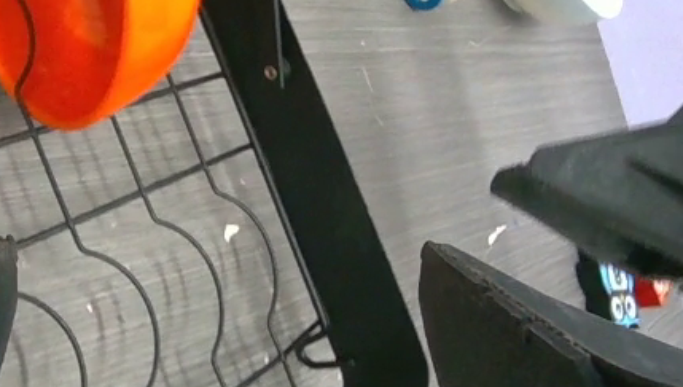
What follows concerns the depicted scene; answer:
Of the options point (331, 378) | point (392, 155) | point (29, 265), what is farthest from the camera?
point (392, 155)

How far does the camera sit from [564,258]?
56.4cm

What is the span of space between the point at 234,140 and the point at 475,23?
27.8 centimetres

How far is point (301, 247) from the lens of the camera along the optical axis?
1.071ft

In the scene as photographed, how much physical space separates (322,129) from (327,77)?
0.378 feet

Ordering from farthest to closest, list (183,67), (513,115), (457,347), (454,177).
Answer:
1. (513,115)
2. (454,177)
3. (183,67)
4. (457,347)

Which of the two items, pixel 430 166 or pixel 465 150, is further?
pixel 465 150

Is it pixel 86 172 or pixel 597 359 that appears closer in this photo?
pixel 597 359

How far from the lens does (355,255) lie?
1.012 feet

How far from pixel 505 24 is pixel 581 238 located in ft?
0.955

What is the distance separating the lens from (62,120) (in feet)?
0.753

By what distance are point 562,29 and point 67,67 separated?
1.722ft

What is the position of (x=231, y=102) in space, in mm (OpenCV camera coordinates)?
(-57, -46, 347)

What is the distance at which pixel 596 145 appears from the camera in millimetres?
275

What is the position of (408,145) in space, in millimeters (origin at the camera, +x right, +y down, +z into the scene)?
(41, -31, 450)

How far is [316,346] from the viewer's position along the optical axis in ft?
1.149

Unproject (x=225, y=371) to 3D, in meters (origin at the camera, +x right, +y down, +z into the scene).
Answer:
(-0.053, 0.081, 0.309)

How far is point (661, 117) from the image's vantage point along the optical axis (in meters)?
0.717

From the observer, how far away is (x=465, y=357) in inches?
4.96

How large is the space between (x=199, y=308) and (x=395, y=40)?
24.3cm

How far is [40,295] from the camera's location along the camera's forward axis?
0.830ft

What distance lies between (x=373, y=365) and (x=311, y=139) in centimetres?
10.6
